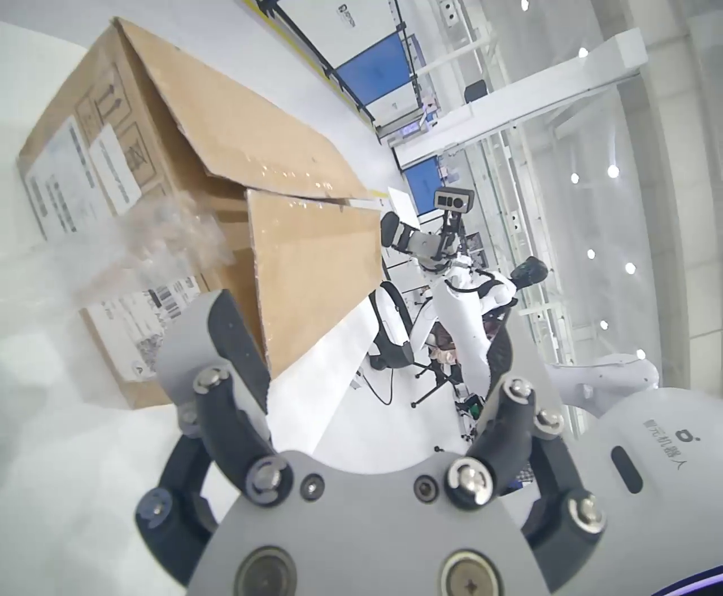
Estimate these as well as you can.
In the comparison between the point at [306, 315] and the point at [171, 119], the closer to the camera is the point at [171, 119].
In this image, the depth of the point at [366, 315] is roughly 78.5 centimetres.
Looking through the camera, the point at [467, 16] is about 428.2 centimetres away.
